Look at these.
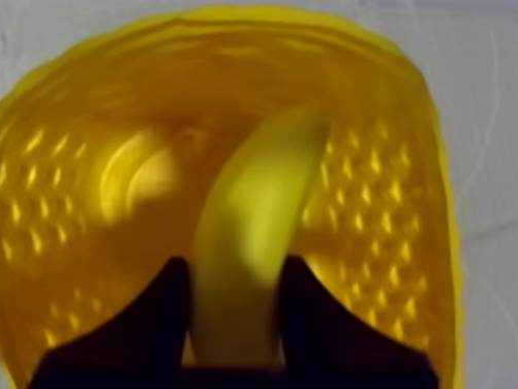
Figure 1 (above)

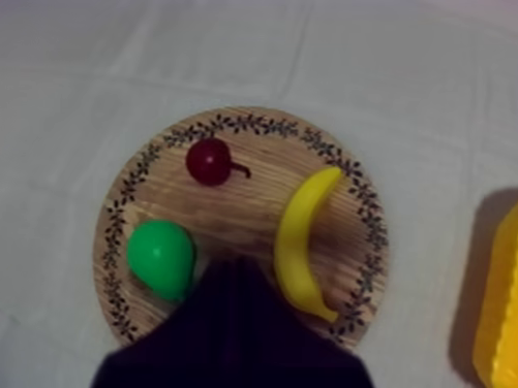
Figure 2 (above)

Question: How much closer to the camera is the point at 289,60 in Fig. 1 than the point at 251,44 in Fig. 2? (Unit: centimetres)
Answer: 29.8cm

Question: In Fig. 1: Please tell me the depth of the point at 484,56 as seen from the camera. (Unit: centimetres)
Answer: 26.6cm

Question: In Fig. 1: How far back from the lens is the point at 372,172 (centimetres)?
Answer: 19.0cm

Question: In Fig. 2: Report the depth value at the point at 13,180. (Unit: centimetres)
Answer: 45.3cm

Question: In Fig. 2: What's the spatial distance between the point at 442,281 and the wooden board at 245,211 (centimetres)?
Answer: 21.4cm

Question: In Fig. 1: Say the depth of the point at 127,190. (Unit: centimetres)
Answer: 22.1cm

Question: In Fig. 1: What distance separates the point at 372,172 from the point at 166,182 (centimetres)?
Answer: 11.3cm

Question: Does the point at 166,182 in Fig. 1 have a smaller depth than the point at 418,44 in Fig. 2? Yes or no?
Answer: Yes

